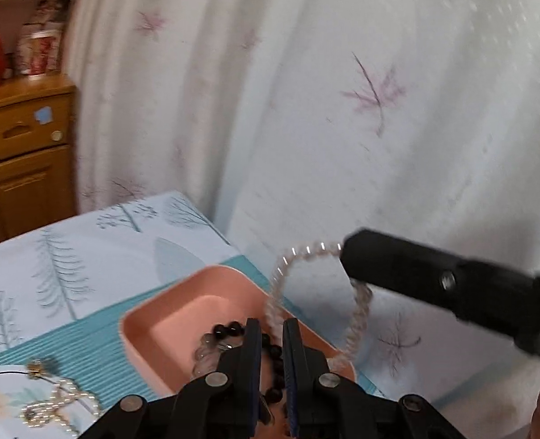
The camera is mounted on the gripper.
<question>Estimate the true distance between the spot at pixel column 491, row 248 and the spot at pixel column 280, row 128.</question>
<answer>23.5 cm</answer>
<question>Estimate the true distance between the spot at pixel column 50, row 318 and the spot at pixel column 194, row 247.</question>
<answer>19.2 cm</answer>
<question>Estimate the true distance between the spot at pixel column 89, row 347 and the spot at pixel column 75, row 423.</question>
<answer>7.3 cm</answer>
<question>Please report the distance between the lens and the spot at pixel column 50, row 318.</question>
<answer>18.7 cm</answer>
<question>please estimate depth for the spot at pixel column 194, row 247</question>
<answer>33.2 cm</answer>
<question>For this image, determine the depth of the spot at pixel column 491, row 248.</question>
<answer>19.8 cm</answer>
